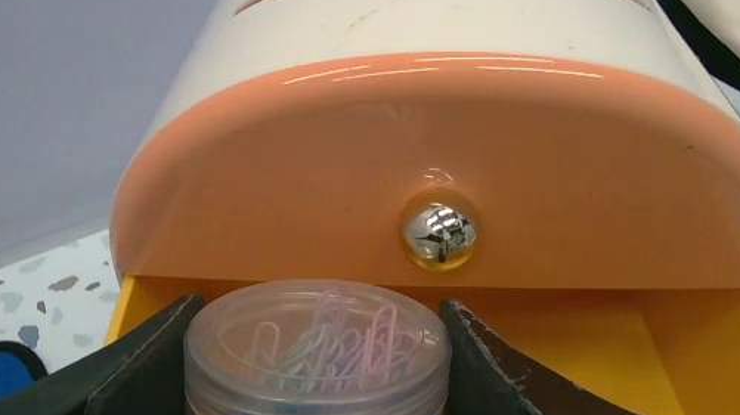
Q1. Along the gripper's pointing direction, would the open yellow drawer near (640, 349) lie beyond a 8.7 cm advance? Return JSON.
A1. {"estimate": false}

Q2. Tell me the along-axis distance from the gripper's tips to the orange drawer near (463, 155). Answer in cm. Return JSON.
A2. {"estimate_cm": 3.2}

Q3. Is the gripper currently to the right of the orange drawer near (463, 155), so that it must move left? Return JSON.
A3. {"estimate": false}

